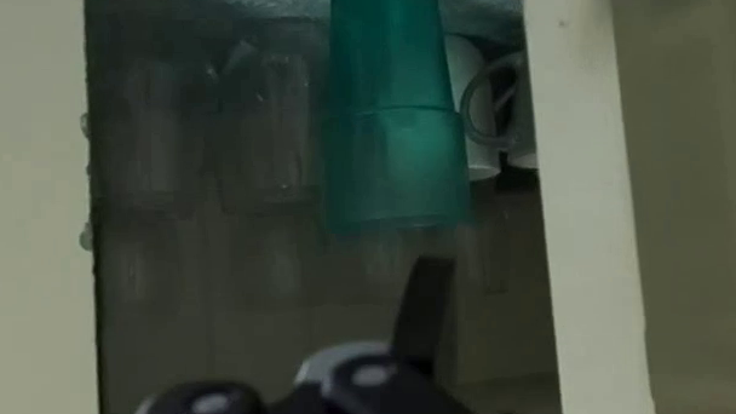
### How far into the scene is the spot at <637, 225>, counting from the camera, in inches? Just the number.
7.6

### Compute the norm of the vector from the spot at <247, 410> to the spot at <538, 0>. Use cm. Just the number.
13.2

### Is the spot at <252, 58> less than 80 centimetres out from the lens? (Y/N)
Y

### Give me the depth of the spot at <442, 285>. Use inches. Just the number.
5.6

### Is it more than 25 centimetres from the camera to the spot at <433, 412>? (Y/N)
N

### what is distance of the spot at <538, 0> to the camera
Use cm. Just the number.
20.6

